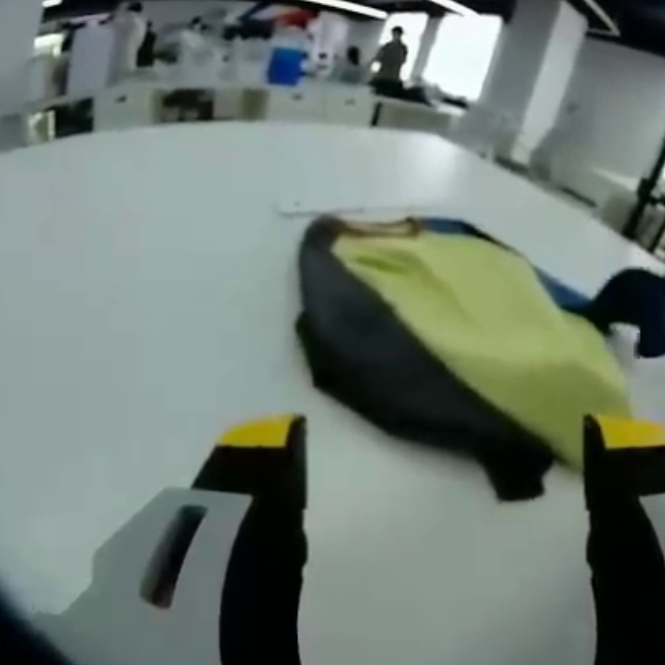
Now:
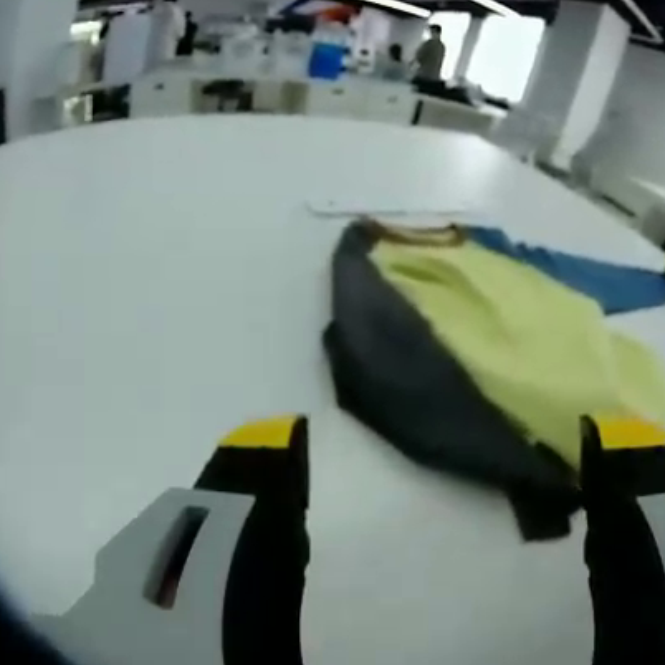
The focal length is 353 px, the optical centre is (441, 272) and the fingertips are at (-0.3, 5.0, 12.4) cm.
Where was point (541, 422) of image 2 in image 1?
[509, 394]
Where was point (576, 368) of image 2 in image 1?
[537, 342]
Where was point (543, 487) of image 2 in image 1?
[513, 449]
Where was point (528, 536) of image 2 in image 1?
[502, 498]
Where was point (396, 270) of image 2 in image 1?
[358, 262]
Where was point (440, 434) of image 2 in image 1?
[413, 409]
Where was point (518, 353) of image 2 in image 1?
[481, 331]
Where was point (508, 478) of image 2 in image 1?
[480, 446]
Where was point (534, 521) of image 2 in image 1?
[507, 482]
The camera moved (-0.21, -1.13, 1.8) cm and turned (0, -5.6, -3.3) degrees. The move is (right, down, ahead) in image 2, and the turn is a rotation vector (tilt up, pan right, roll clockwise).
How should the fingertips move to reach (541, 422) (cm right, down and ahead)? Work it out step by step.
Match in image 1: (509, 394)
Lens distortion: too large to triangulate
Depth by eye ≈ 20.5 cm
Right of the camera ≈ 6.4 cm
Down from the camera ≈ 9.6 cm
Offset = (right, down, depth) - fingertips = (6.4, 9.6, 20.5) - (-0.3, 5.0, 12.4) = (6.7, 4.6, 8.1) cm
Between the fingers? no
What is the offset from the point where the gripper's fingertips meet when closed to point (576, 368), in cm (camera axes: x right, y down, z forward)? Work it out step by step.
Match in image 1: (537, 342)
Lens distortion: too large to triangulate
Depth by eye ≈ 24.9 cm
Right of the camera ≈ 10.3 cm
Down from the camera ≈ 7.3 cm
Offset = (right, down, depth) - fingertips = (10.3, 7.3, 24.9) - (-0.3, 5.0, 12.4) = (10.6, 2.3, 12.5) cm
Between the fingers? no
